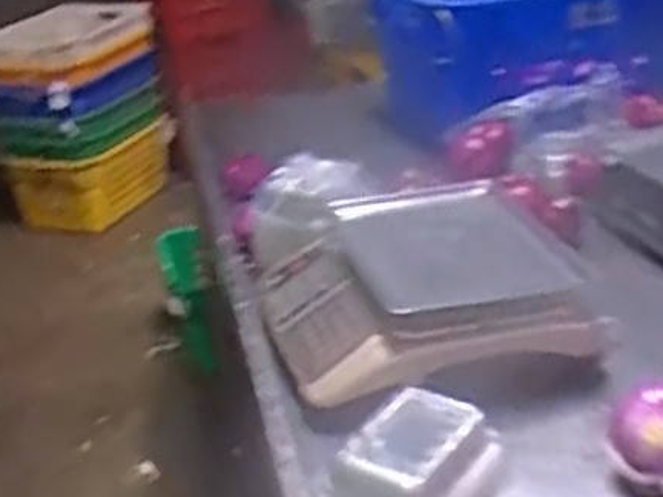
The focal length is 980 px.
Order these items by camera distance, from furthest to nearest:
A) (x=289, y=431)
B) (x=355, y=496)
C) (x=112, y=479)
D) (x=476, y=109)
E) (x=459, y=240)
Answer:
(x=112, y=479), (x=476, y=109), (x=459, y=240), (x=289, y=431), (x=355, y=496)

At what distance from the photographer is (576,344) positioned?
1092 millimetres

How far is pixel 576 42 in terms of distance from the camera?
160.8 cm

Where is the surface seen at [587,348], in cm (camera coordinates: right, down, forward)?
(28.2, 11.1, 109.8)

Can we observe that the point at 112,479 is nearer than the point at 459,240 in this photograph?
No

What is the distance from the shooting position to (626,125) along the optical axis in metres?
1.683

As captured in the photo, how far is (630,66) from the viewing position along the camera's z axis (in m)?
1.641

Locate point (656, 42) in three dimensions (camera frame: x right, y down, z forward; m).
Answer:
(0.527, -0.336, 1.631)

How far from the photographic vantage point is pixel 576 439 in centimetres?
99.7

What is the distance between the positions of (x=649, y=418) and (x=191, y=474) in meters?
1.446

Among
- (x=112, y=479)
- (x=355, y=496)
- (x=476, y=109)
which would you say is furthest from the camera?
(x=112, y=479)

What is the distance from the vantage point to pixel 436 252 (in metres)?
1.161

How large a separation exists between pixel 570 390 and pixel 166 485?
4.295ft

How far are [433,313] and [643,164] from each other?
0.482 meters

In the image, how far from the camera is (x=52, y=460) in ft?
7.372

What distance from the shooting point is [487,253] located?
1118mm

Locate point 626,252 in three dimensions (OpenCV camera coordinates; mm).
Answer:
(438, 6, 1483)

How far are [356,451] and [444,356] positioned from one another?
20.1cm

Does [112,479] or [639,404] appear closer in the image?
[639,404]

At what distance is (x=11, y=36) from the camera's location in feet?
8.508

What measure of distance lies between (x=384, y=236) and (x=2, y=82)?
1.923 m

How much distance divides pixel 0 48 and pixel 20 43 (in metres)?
0.077

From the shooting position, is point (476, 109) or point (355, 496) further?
point (476, 109)
